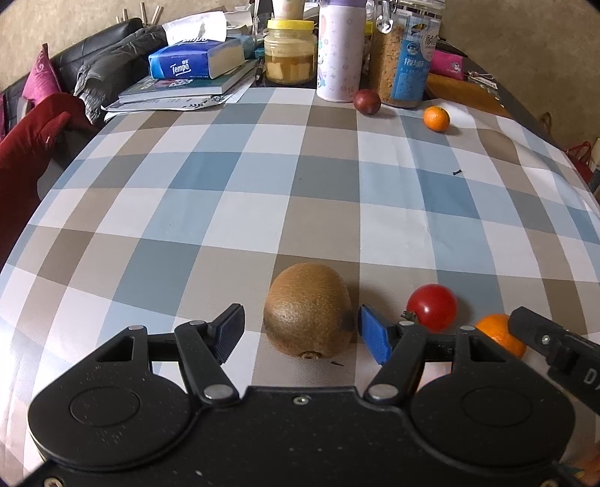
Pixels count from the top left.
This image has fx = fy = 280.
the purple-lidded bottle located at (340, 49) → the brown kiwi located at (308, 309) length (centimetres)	34
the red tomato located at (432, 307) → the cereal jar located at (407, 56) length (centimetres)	33
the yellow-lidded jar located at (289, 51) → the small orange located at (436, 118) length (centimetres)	24
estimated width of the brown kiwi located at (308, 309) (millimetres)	48
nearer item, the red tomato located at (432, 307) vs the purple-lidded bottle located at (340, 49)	red tomato
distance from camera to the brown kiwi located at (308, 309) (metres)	0.14
